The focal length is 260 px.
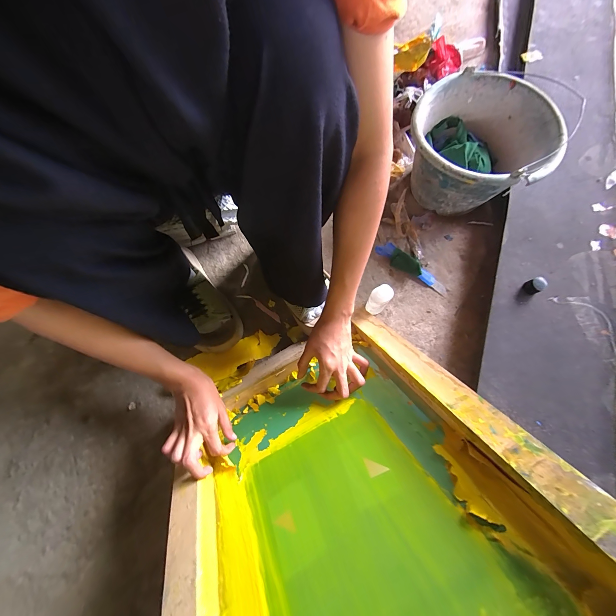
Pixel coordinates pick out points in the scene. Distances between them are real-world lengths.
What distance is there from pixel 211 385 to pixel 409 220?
508 millimetres

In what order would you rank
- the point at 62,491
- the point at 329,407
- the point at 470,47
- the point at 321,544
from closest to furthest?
the point at 321,544 → the point at 329,407 → the point at 62,491 → the point at 470,47

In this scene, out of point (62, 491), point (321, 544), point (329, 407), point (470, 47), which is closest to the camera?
point (321, 544)

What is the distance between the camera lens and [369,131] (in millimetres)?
243

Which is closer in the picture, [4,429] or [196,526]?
[196,526]

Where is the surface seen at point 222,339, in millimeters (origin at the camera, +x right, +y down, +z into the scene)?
(-157, 57, 482)

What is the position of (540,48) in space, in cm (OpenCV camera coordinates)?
(56.0, -62.5, 63.3)

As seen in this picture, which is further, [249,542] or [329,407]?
[329,407]

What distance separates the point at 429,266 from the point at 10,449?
2.861 feet

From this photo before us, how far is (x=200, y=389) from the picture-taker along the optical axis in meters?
0.383

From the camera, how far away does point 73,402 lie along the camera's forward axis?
1.626 feet

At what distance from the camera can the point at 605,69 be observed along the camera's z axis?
590 mm

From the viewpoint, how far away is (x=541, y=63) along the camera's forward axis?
24.28 inches

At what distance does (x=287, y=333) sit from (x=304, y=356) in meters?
0.123

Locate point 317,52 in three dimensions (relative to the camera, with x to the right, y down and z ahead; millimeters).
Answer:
(6, -152, 156)

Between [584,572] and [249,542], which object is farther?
[249,542]

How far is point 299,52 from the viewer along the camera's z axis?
0.502ft

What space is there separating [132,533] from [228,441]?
26.2cm

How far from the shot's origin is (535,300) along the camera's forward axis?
461 millimetres

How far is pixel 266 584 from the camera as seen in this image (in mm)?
261

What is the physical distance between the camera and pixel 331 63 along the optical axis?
0.163m

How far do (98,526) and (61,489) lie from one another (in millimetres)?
92

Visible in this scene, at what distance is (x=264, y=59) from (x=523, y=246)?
541 mm
